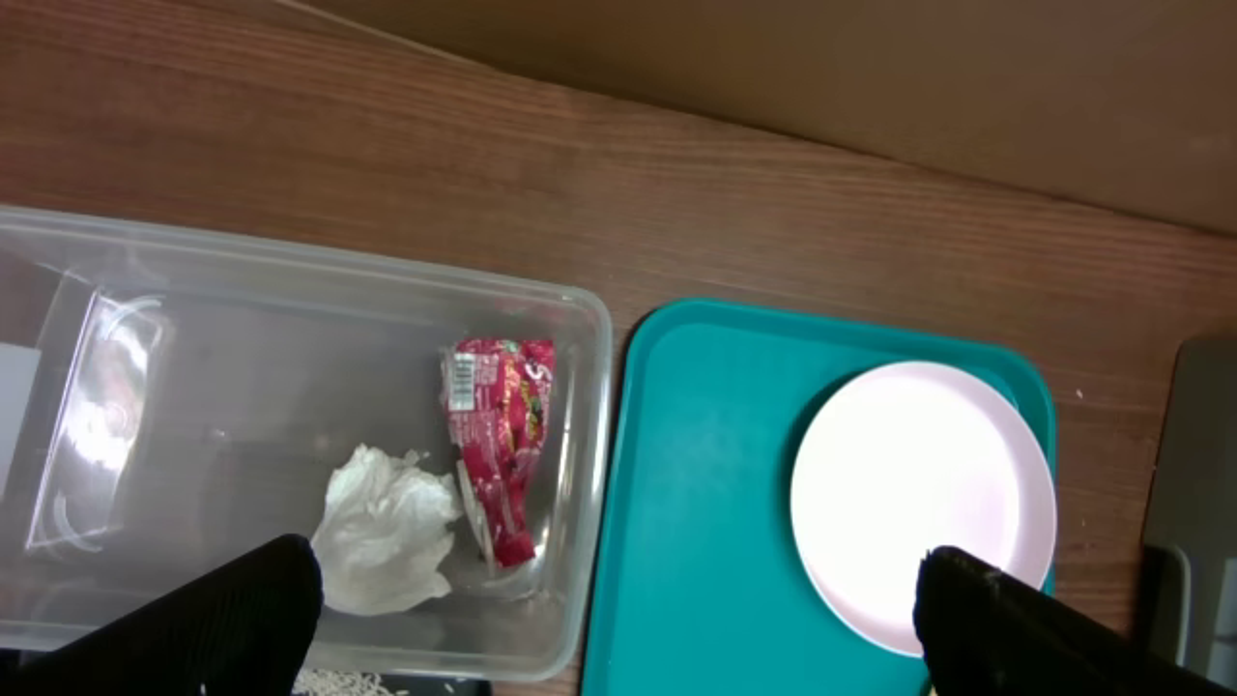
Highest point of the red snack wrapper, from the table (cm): 5
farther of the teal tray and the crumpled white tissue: teal tray
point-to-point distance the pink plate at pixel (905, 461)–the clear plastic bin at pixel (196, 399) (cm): 46
